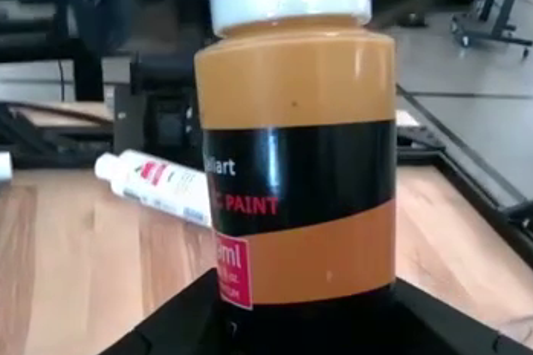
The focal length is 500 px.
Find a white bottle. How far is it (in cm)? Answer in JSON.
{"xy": [150, 179], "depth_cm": 50.0}
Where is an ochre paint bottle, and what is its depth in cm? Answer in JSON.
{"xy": [295, 75], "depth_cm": 7.4}
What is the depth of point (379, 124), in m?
0.080
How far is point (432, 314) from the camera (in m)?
0.082
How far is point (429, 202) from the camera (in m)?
0.605
